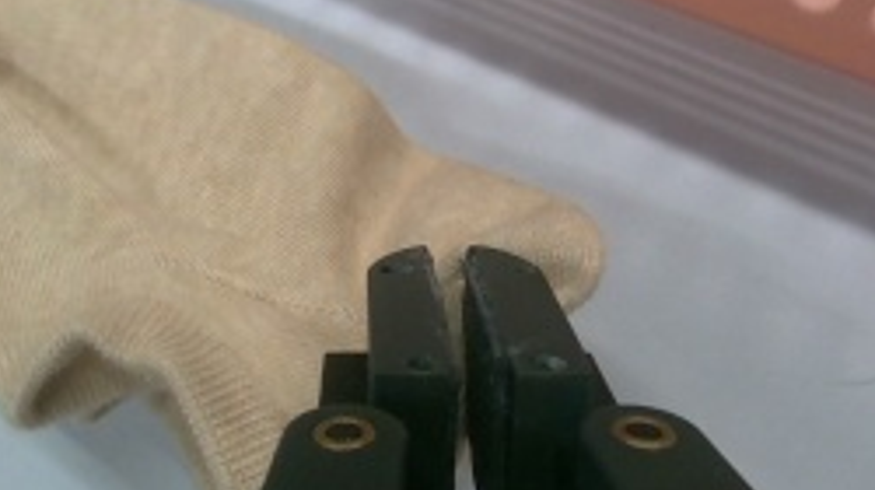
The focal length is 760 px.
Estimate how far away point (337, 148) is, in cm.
12.0
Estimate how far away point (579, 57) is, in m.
0.173
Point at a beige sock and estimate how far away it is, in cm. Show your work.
Location: (134, 183)
Edge pixels: (72, 410), (243, 27)
Apparent span = √((243 − 72)² + (410 − 27)²) = 419 px
Actual span ≈ 6.9 cm
Distance from the camera = focal length × actual span / apparent span = 760 × 6.9 / 419 = 12.5 cm
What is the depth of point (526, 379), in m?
0.073
